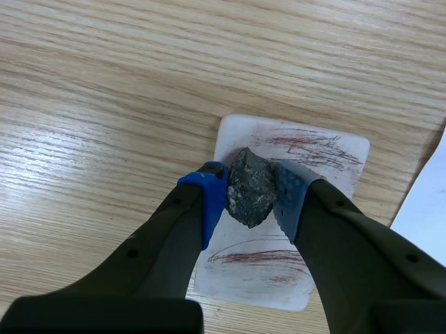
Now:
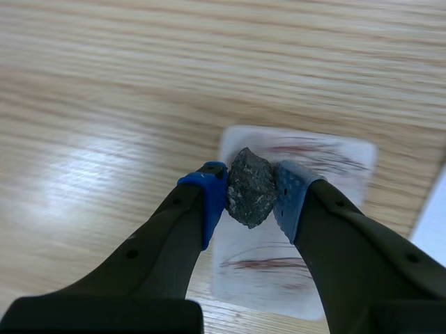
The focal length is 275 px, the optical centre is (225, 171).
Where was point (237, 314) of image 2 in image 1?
[218, 309]
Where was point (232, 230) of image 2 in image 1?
[224, 224]
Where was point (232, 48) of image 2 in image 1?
[234, 32]
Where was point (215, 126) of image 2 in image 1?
[210, 114]
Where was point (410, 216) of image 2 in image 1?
[391, 209]
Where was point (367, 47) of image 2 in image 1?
[367, 44]
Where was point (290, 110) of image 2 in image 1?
[288, 101]
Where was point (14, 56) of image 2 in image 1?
out of view
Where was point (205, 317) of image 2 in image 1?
hidden
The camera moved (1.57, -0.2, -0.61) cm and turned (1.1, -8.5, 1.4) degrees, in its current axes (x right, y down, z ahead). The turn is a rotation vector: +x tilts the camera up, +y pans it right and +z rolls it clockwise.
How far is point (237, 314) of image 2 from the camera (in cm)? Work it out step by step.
Match in image 1: (218, 309)
Lens distortion: small
With the camera's turn undone = (218, 309) rotated by (-1.1, 8.5, -1.4) degrees = (263, 316)
Shift in x = 263 − 237 = 26 px
Pixels from centre = 263 − 225 = 38 px
Depth = (focal length × move right − pixels from centre × move ahead) / shift = (275 × 1.57 − 38 × (-0.61)) / 26 = (431.75 − (-23.18)) / 26 = 454.93 / 26 = 17.5 cm
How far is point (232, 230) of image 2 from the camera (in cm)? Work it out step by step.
Match in image 1: (224, 224)
Lens distortion: small
With the camera's turn undone = (224, 224) rotated by (-1.1, 8.5, -1.4) degrees = (267, 230)
Shift in x = 267 − 232 = 35 px
Pixels from centre = 267 − 225 = 42 px
Depth = (focal length × move right − pixels from centre × move ahead) / shift = (275 × 1.57 − 42 × (-0.61)) / 35 = (431.75 − (-25.62)) / 35 = 457.37 / 35 = 13.1 cm
